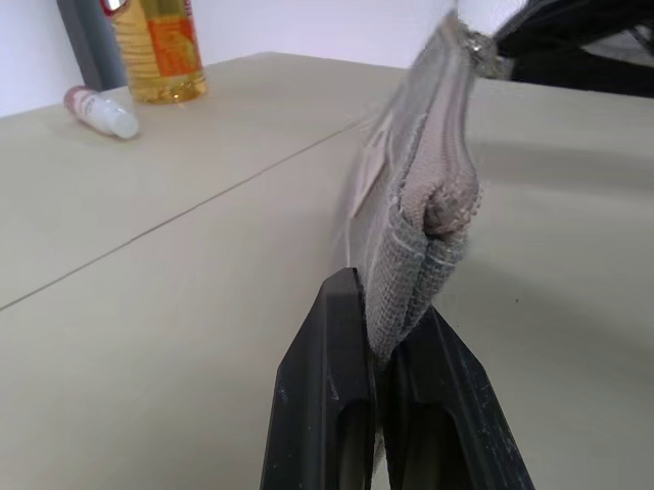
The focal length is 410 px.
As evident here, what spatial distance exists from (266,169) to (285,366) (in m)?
0.289

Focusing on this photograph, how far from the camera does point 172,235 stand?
261 mm

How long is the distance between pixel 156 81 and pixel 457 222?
0.531 meters

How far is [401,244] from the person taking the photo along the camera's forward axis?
61 millimetres

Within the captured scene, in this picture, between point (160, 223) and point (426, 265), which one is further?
point (160, 223)

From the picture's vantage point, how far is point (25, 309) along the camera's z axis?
0.684 ft

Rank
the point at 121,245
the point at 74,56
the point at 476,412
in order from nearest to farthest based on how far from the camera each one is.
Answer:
1. the point at 476,412
2. the point at 121,245
3. the point at 74,56

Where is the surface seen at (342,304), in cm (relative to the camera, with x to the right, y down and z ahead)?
(0.3, 1.0, 7.0)

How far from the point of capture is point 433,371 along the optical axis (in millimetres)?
61

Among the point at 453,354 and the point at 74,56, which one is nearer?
the point at 453,354

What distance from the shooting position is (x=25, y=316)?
0.670 ft

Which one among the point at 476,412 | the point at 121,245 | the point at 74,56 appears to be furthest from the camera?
the point at 74,56

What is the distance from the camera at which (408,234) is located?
6.1cm

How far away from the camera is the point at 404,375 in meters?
0.062

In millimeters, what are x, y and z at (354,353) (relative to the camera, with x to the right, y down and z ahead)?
(4, 16, 62)

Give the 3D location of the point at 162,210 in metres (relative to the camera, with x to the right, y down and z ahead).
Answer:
(-0.118, -0.026, 0.290)

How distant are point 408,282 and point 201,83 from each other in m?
0.553

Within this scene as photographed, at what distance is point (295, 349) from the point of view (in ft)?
0.216

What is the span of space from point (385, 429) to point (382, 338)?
16mm

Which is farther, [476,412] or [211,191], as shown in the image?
[211,191]

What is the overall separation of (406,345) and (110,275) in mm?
213

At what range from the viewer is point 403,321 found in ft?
0.213
